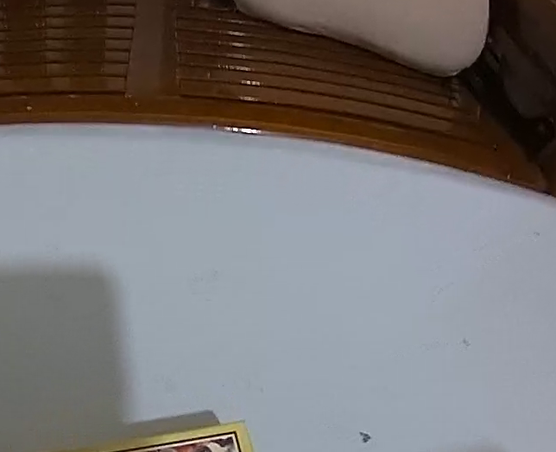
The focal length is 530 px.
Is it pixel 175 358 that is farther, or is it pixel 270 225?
pixel 270 225

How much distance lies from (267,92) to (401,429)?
0.599 m

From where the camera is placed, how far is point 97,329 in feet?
0.499

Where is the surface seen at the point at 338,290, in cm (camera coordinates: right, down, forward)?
(2.1, 2.2, 18.5)

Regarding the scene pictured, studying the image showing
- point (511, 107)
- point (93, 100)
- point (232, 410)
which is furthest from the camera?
point (511, 107)

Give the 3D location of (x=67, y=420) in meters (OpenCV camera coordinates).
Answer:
(-0.058, 0.053, 0.131)

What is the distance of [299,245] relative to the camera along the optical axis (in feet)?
0.639

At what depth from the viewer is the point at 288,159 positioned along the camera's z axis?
22.7cm

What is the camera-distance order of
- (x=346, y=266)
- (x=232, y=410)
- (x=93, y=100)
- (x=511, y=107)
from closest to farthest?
(x=232, y=410) → (x=346, y=266) → (x=93, y=100) → (x=511, y=107)

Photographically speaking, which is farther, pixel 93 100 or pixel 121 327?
pixel 93 100

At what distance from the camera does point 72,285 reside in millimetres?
160

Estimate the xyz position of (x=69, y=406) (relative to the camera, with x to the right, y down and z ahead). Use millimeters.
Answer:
(-58, 50, 134)

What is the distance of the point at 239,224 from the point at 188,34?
0.654 metres

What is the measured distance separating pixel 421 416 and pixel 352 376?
0.027 m

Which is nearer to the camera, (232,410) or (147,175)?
(232,410)

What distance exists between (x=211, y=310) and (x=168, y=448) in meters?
0.058

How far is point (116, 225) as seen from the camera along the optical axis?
0.595 feet

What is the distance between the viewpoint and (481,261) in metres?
0.218

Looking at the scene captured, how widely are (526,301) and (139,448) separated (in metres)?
0.174

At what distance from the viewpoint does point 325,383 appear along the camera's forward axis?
16.0 centimetres

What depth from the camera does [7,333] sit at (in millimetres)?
144

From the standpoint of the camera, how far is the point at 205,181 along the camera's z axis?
0.206 meters
